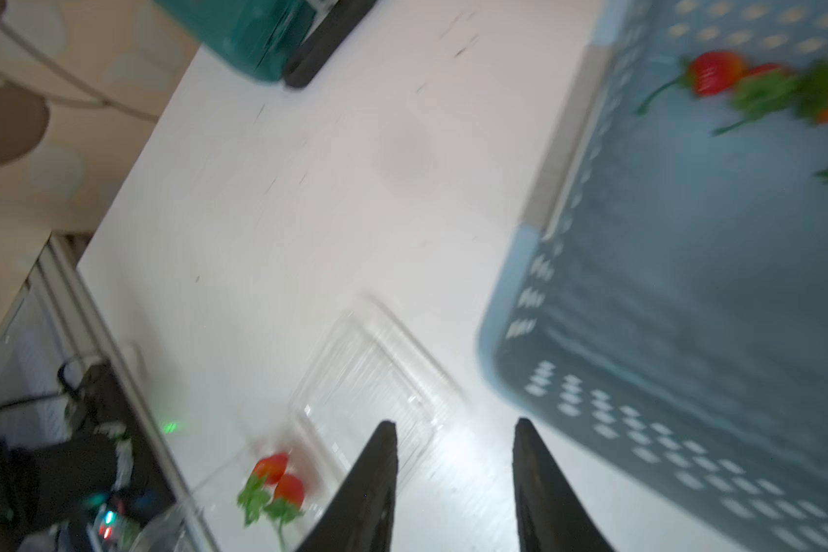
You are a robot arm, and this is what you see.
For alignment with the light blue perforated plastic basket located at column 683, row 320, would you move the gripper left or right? Right, that's it.
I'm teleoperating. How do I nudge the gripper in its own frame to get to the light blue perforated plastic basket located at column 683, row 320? It's 134 mm to the right, 24 mm down and 87 mm forward.
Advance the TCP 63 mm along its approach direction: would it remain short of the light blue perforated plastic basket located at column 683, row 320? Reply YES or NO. YES
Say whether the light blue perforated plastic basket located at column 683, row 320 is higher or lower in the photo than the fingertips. In the photo, the light blue perforated plastic basket located at column 683, row 320 appears higher than the fingertips.
